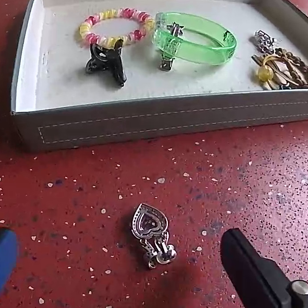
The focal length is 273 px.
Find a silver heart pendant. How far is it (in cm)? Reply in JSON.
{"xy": [151, 238], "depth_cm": 13.3}
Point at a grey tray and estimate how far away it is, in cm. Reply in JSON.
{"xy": [186, 118], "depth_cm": 15.8}
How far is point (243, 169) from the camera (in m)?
0.158
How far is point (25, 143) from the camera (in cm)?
15.5
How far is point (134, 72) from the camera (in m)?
0.202
